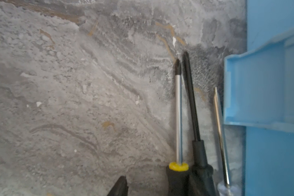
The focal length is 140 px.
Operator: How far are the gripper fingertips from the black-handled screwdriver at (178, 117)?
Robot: 4.8 cm
